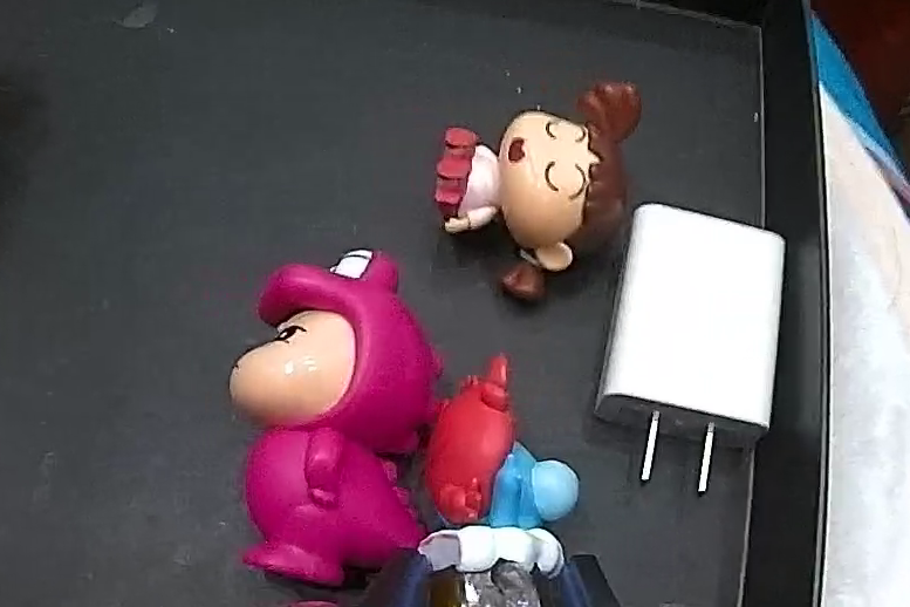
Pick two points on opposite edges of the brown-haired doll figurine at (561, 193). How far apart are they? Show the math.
Real size ≈ 4.2 cm
Endpoints: (445, 230), (626, 174)
Size in pixels = √((626 − 445)² + (230 − 174)²) = 189 px
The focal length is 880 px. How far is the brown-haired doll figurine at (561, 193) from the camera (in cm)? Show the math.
Distance = focal length × real size ÷ size in pixels = 880 × 4.2 ÷ 189 = 19.6 cm
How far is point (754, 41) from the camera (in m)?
0.242
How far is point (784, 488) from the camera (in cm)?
17.3
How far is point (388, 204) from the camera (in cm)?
21.1
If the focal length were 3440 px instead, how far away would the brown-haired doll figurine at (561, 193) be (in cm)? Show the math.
Distance = focal length × real size ÷ size in pixels = 3440 × 4.2 ÷ 189 = 76.4 cm
